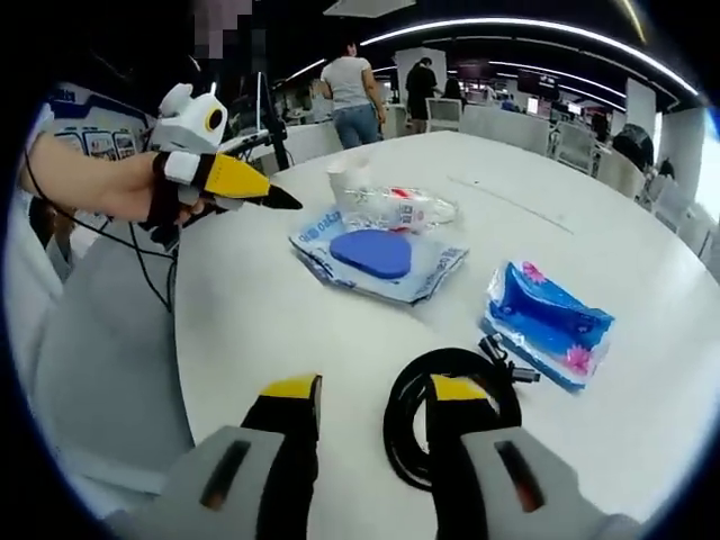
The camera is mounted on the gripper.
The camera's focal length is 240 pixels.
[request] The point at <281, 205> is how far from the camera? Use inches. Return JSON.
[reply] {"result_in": 9.6}
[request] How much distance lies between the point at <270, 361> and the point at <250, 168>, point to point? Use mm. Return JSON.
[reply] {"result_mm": 165}
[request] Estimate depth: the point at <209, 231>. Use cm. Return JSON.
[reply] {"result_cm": 42.7}
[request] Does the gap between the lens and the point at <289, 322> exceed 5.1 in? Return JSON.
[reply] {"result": true}
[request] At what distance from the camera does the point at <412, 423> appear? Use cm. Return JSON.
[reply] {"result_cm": 13.9}
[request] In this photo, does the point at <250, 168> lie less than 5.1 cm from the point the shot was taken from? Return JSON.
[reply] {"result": false}
